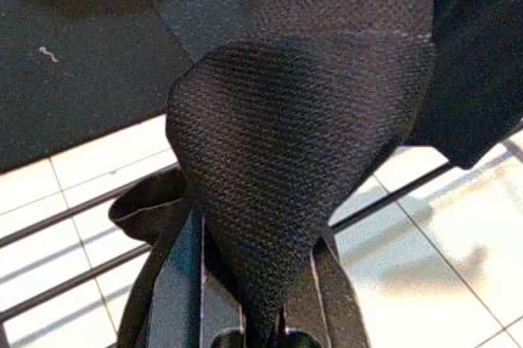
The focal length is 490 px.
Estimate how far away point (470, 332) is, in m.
0.750
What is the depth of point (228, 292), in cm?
6.9
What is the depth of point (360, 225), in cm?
86.2
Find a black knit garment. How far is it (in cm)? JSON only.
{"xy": [288, 116], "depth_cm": 6.9}
